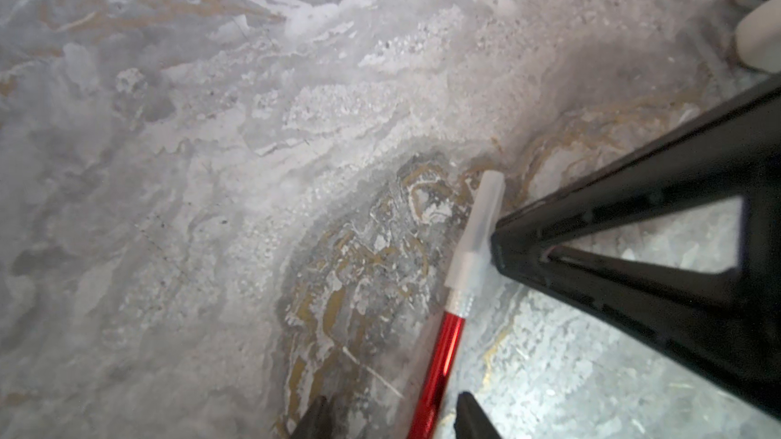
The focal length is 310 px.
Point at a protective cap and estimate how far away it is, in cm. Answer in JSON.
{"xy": [470, 262], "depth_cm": 10.6}
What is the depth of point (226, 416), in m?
0.094
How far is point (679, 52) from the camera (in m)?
0.133
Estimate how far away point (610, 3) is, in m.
0.131
